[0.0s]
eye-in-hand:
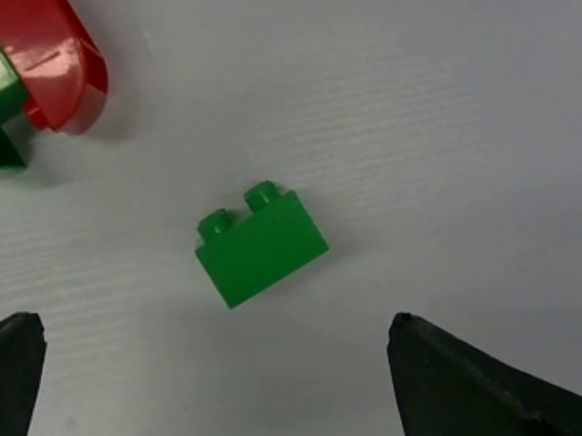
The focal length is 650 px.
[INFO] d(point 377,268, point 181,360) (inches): 3
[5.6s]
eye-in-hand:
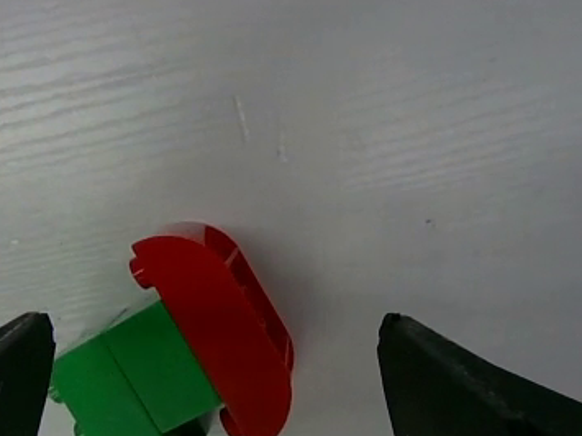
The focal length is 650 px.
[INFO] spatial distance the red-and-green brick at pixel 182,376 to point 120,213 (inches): 2
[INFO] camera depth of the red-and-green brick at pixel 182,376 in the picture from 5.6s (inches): 7
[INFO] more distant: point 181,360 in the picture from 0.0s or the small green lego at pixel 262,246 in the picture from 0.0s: point 181,360 in the picture from 0.0s
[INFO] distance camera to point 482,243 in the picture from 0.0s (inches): 8
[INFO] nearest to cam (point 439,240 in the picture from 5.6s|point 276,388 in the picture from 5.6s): point 276,388 in the picture from 5.6s
